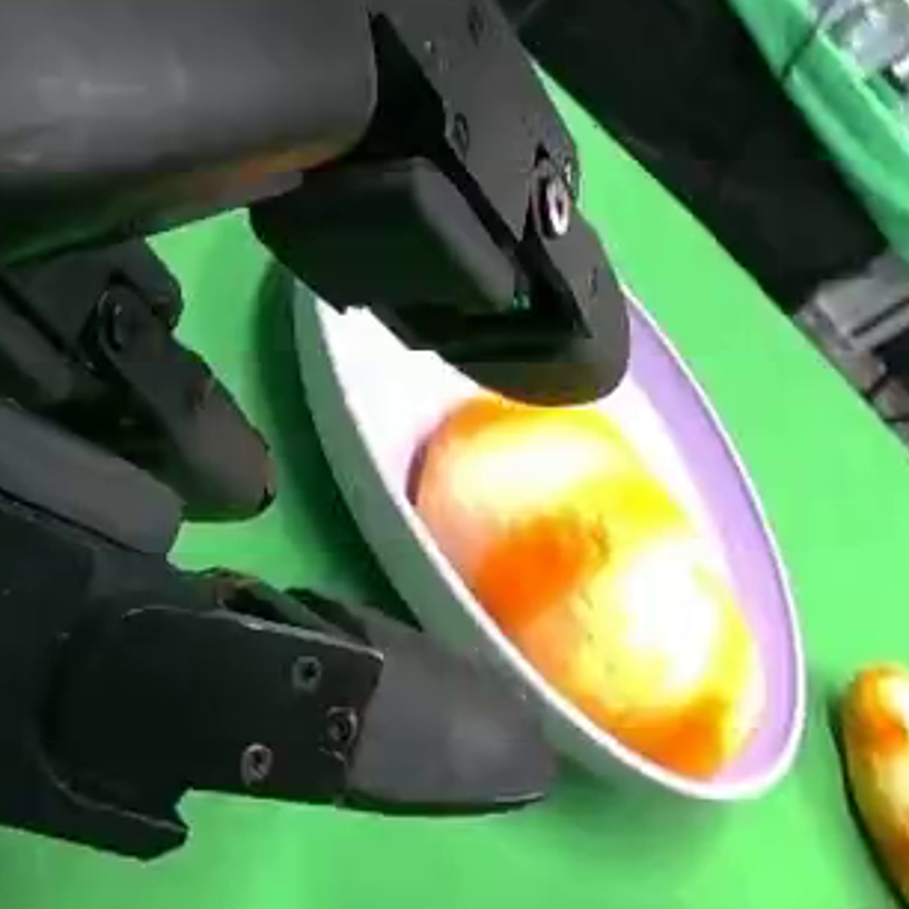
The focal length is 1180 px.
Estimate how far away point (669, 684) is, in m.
0.249
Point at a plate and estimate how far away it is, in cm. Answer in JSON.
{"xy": [387, 381], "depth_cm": 30.5}
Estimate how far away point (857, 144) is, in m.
0.957
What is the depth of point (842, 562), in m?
0.516
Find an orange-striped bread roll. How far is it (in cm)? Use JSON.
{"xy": [539, 500], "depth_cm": 25.1}
